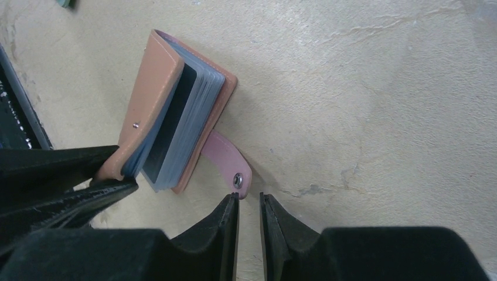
What is the current distance between the fingertips and the dark card at [170, 126]?
(A) 2.9 cm
(B) 6.2 cm
(C) 1.4 cm
B
